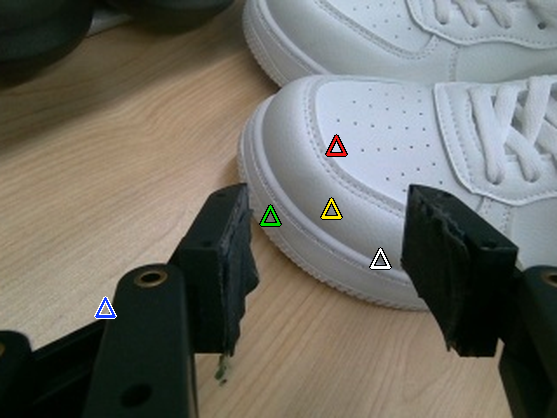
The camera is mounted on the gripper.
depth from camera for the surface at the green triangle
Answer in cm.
15.6
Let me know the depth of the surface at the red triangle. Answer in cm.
14.3
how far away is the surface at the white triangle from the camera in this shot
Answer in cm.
15.0
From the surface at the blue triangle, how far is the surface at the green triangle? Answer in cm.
7.2
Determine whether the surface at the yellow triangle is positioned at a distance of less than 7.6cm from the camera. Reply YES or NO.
NO.
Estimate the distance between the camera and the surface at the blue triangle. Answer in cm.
14.4
